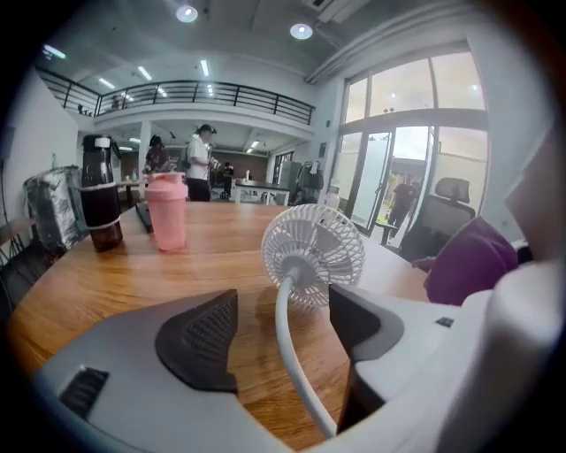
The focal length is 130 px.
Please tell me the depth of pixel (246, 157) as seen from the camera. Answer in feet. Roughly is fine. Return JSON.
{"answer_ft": 18}
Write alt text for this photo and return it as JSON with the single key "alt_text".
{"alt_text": "Wide-angle view from a gripper over a wooden table with a small white fan, a pink cup and a dark bottle, in a large room with a balcony and glass doors."}
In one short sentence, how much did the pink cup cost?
I can't tell what the pink cup cost from a photo.
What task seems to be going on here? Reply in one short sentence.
The gripper seems to be reaching for, or about to grasp, the neck of a small white fan on a wooden table.
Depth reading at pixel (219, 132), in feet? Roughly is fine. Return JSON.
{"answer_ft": 13}
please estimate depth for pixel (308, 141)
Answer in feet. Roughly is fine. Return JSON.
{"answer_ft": 13}
